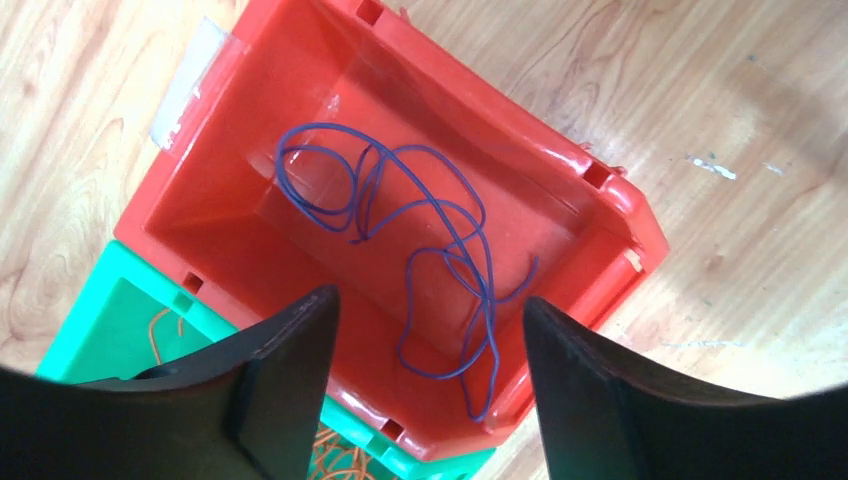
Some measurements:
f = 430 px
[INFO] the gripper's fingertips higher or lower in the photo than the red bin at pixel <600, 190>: lower
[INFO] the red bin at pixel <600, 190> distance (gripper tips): 6.6 centimetres
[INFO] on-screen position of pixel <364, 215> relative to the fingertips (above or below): above
